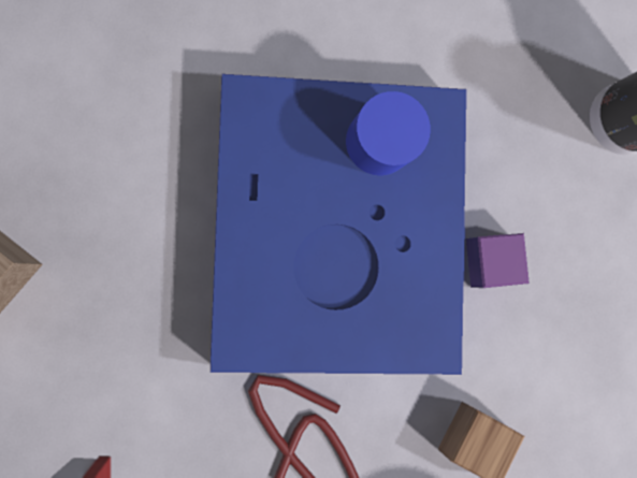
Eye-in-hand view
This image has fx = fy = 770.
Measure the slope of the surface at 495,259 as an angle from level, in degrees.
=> 0 deg
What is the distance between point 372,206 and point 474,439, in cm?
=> 15 centimeters
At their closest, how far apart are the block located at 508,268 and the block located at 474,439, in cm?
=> 7 centimeters
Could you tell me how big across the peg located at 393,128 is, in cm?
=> 4 centimeters
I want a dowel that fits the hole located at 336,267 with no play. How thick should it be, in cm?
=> 5 centimeters
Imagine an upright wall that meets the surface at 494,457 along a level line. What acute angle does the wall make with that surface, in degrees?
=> 90 deg
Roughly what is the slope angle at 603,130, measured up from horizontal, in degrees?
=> 89 deg
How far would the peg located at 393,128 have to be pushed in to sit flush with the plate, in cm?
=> 4 centimeters
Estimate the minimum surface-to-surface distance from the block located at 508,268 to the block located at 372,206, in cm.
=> 1 centimeter
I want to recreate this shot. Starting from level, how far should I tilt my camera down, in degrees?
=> 84 deg
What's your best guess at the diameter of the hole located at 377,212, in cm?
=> 1 centimeter
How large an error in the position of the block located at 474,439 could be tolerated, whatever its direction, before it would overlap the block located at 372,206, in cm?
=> 2 centimeters
